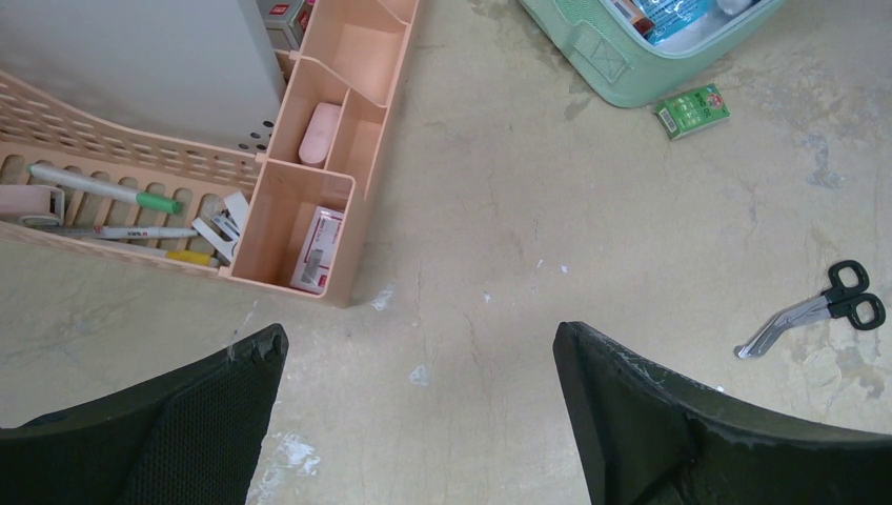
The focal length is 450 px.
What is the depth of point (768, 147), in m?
0.424
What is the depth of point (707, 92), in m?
0.410
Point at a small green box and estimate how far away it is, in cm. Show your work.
Location: (692, 110)
Endpoints: (662, 122), (723, 100)
Apparent span = √((723 − 662)² + (122 − 100)²) = 65 px
Real span ≈ 6.0 cm
Depth = focal length × real span / apparent span = 450 × 6.0 / 65 = 41.5 cm
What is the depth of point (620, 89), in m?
0.398
